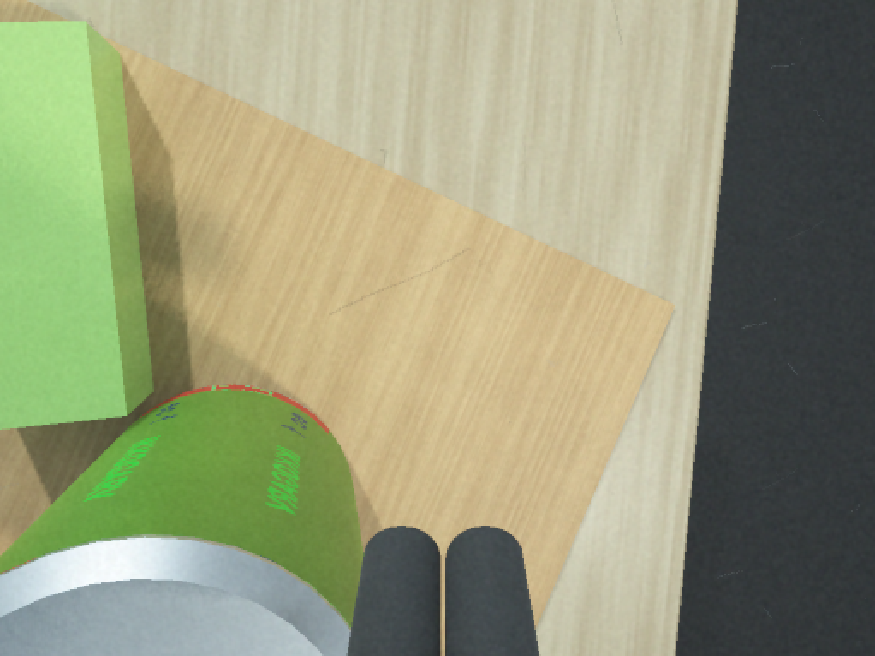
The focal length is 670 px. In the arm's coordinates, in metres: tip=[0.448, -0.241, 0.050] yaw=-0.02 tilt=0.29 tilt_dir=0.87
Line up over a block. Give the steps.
Block: at (29, 221)
Going straight down, the gripper lands at: (374, 389)
Error right in the picture ≈ -0.085 m
Error up in the picture ≈ 0.051 m
Picture right, in the arm's axes = (cos(yaw), sin(yaw)) = (cos(-0.02), sin(-0.02)) = (1.000, -0.020)
Picture up, in the arm's axes = (-sin(yaw), cos(yaw)) = (0.020, 1.000)
Move = error right × picture right + error up × picture up = -0.085 × (1.000, -0.020) + 0.051 × (0.020, 1.000) = (-0.084, 0.053) m
New position = tip + move = (0.448, -0.241) + (-0.084, 0.053) = (0.364, -0.188) m
Length of the move = √((-0.084)² + 0.053²) = 0.099 m
Lined up before the move (within 0.02 m)? 0.099 ≥ 0.02, so no
